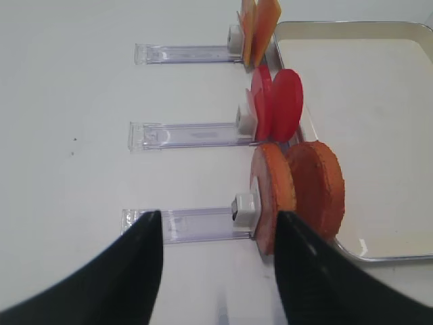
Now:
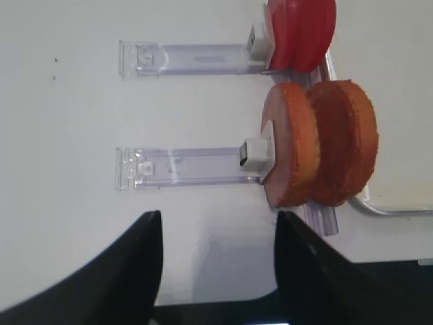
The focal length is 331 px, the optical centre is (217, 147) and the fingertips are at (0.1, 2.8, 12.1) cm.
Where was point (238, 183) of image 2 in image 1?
[232, 238]
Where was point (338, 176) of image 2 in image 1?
[316, 219]
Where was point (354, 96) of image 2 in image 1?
[320, 151]
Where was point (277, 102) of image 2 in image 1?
[259, 159]
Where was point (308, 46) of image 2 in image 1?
[283, 119]
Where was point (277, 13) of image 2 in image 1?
[258, 96]
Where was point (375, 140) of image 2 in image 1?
[342, 185]
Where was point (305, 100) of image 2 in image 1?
[280, 153]
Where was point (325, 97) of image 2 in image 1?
[299, 155]
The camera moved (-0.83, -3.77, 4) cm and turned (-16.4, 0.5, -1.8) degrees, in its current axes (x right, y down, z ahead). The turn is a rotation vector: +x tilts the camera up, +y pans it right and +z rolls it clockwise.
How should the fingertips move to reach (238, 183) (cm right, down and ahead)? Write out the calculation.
Match in image 1: (232, 238)
Lens distortion: small
Corrected for the turn = (232, 238) rotated by (16.4, -0.5, 1.8) degrees = (227, 141)
Parallax in y = 141 - 183 = -42 px
Pixels from centre = 141 - 147 = -6 px
Depth = (focal length * move down - pixels from centre * move ahead) / parallax = (331 * (-3.77) - (-6) * 4) / (-42) = (-1247.87 - (-24)) / (-42) = -1223.87 / (-42) = 29.1 cm
Right of the camera = (x - centre x) * depth / focal length = (238 - 217) * 29.1 / 331 = 1.8 cm
Down from the camera = (y - centre y) * depth / focal length = (183 - 147) * 29.1 / 331 = 3.2 cm
From the fingertips = (right, down, depth) - fingertips = (1.8, 3.2, 29.1) - (0.1, 2.8, 12.1) = (1.7, 0.4, 17.0) cm
If I closed now, would that point be between the fingertips? no
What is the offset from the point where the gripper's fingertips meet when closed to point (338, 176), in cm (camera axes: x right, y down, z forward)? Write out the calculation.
Match in image 1: (316, 219)
Lens distortion: small
Corrected for the turn = (316, 219) rotated by (16.4, -0.5, 1.8) degrees = (310, 126)
Parallax in y = 126 - 176 = -50 px
Pixels from centre = 126 - 147 = -21 px
Depth = (focal length * move down - pixels from centre * move ahead) / parallax = (331 * (-3.77) - (-21) * 4) / (-50) = (-1247.87 - (-84)) / (-50) = -1163.87 / (-50) = 23.3 cm
Right of the camera = (x - centre x) * depth / focal length = (338 - 217) * 23.3 / 331 = 8.5 cm
Down from the camera = (y - centre y) * depth / focal length = (176 - 147) * 23.3 / 331 = 2.0 cm
From the fingertips = (right, down, depth) - fingertips = (8.5, 2.0, 23.3) - (0.1, 2.8, 12.1) = (8.4, -0.8, 11.2) cm
If I closed now, would that point be between the fingertips? no
